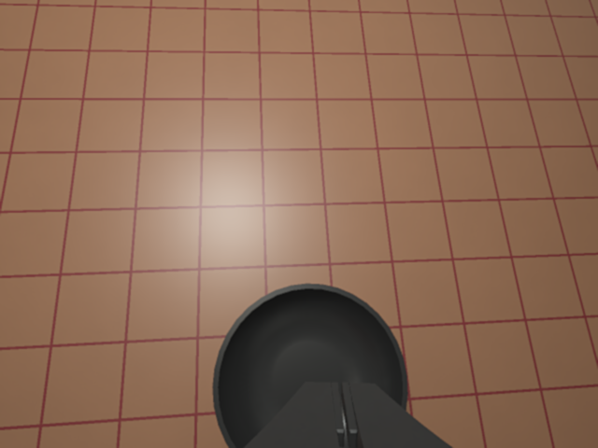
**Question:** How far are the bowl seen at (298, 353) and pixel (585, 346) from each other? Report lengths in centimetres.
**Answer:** 19.6 cm

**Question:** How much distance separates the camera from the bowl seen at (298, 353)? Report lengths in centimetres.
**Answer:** 24.0 cm

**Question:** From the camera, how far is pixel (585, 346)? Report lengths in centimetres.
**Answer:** 25.9 cm

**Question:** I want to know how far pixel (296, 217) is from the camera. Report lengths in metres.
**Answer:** 0.270 m

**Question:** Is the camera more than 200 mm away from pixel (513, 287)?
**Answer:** Yes

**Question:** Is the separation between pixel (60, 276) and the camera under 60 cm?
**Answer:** Yes

